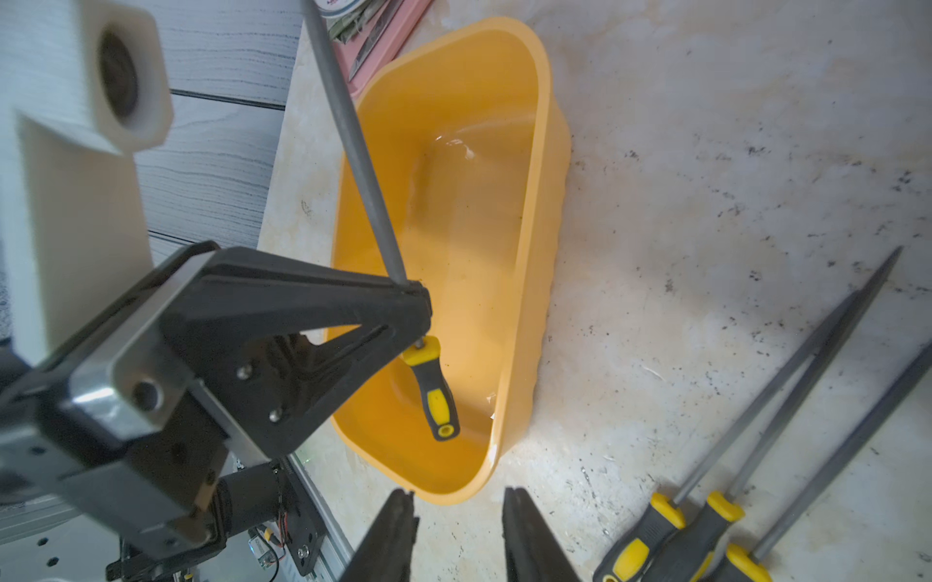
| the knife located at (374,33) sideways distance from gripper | 9.0 centimetres left |
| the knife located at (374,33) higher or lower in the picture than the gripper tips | higher |
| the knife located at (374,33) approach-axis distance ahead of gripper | 34.2 centimetres |
